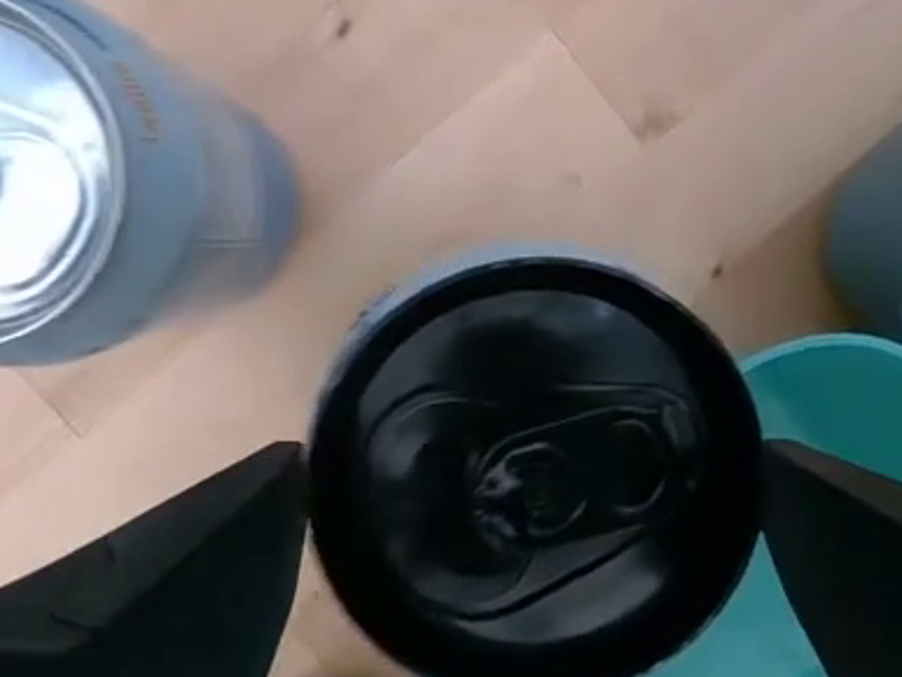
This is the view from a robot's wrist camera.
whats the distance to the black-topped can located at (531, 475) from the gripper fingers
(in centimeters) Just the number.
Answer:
1.9
